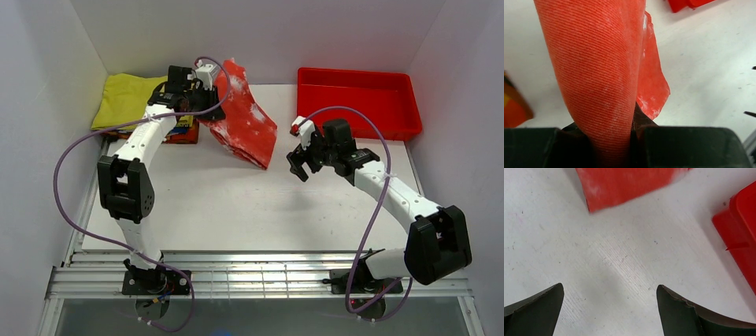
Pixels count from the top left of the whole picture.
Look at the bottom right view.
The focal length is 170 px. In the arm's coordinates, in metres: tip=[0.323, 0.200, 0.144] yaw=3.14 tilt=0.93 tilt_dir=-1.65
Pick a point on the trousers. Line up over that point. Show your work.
Trousers: at (625, 180)
Going straight down, the gripper lands at: (605, 283)
Gap right in the image ≈ 0.029 m
Gap up in the image ≈ 0.154 m
Image right, in the arm's axes = (cos(yaw), sin(yaw)) = (cos(3.14), sin(3.14)) = (-1.000, 0.002)
Image up, in the arm's axes = (-sin(yaw), cos(yaw)) = (-0.002, -1.000)
Move = gap right * image right + gap up * image up = 0.029 * (-1.000, 0.002) + 0.154 * (-0.002, -1.000) = (-0.029, -0.154) m
Goal = tip + move = (0.323, 0.200) + (-0.029, -0.154) = (0.294, 0.046) m
Distance to move = sqrt((-0.029)^2 + (-0.154)^2) = 0.157 m
Lined up before the move (within 0.02 m)? 0.157 >= 0.02, so no
